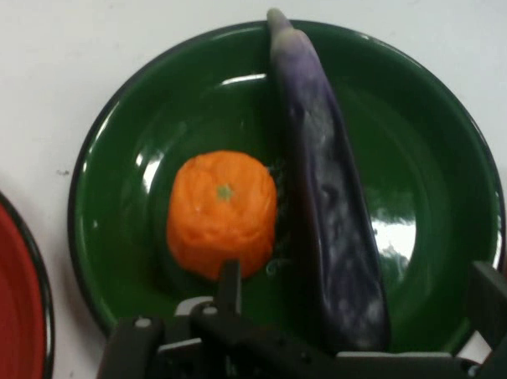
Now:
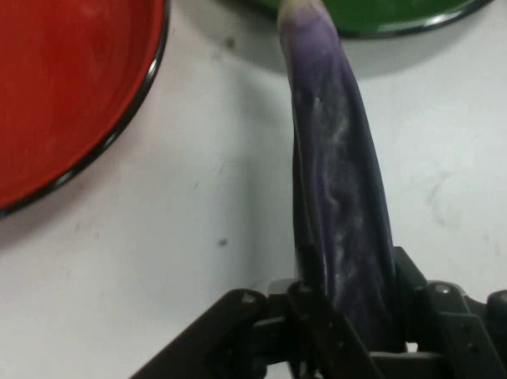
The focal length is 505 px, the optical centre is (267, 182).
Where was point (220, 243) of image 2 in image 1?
out of view
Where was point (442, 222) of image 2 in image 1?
out of view
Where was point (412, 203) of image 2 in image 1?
out of view
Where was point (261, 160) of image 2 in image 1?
out of view
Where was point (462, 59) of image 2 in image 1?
out of view
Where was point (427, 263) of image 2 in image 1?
out of view
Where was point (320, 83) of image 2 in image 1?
moved
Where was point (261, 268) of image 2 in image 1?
out of view
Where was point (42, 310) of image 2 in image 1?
out of view
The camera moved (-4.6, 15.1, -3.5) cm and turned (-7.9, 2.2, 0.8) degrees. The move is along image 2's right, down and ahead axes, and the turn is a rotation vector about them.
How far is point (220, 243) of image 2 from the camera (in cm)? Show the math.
In image 1: out of view, so can't triangulate
Depth ≈ 26.2 cm
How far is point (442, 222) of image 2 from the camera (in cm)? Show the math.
In image 1: out of view, so can't triangulate
Depth ≈ 27.1 cm
